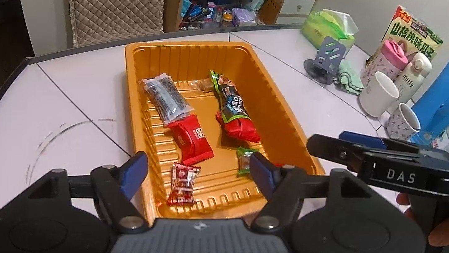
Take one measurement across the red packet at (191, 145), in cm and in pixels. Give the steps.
True size ≈ 6.4 cm
Endpoints: (180, 118), (199, 162)
Size in the image = √((199 − 180)² + (162 − 118)²) = 48 px
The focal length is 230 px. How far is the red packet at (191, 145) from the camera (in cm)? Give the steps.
Distance = focal length × true size / size in the image = 230 × 6.4 / 48 = 30.7 cm
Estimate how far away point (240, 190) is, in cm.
28.7
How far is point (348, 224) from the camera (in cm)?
5.0
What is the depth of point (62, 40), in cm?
115.9
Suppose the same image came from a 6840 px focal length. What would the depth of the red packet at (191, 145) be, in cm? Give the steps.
Distance = focal length × true size / size in the image = 6840 × 6.4 / 48 = 912.0 cm
